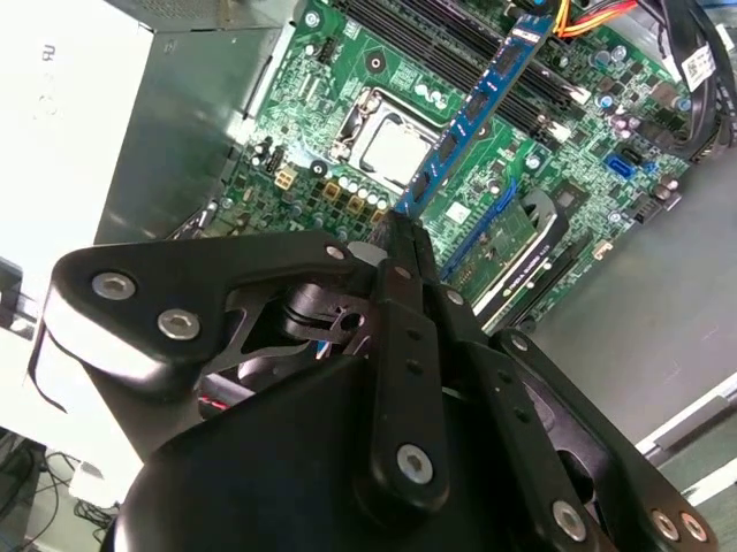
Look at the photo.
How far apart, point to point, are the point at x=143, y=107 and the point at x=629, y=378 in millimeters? Best guess: 262 millimeters.
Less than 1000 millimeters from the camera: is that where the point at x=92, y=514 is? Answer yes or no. no
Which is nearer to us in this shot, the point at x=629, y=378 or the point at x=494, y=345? The point at x=494, y=345 is closest.
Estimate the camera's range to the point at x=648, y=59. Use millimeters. Its depth is about 250 millimeters.
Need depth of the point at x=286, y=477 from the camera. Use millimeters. Close to 61 millimeters.
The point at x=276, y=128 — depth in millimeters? Around 292 millimeters.
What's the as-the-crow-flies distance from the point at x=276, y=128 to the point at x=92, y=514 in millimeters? Just about 2208 millimeters.
